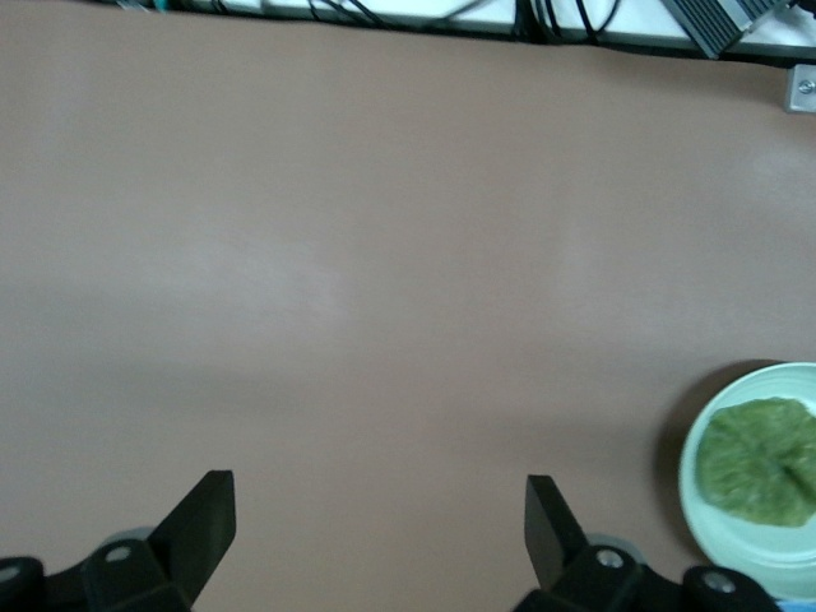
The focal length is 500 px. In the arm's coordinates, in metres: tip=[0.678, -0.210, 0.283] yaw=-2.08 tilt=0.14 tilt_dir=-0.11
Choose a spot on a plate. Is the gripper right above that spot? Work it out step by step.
Plate: at (778, 555)
Where the gripper would land: (419, 391)
Gap right in the image ≈ 0.306 m
Gap up in the image ≈ -0.143 m
Image right, in the arm's axes = (cos(yaw), sin(yaw)) = (cos(-2.08), sin(-2.08)) = (-0.487, -0.873)
Image up, in the arm's axes = (-sin(yaw), cos(yaw)) = (0.873, -0.487)
Move = gap right × image right + gap up × image up = 0.306 × (-0.487, -0.873) + (-0.143) × (0.873, -0.487) = (-0.274, -0.197) m
Goal = tip + move = (0.678, -0.210) + (-0.274, -0.197) = (0.404, -0.407) m
Length of the move = √((-0.274)² + (-0.197)²) = 0.337 m
Lined up (within 0.02 m)? 0.337 ≥ 0.02, so no
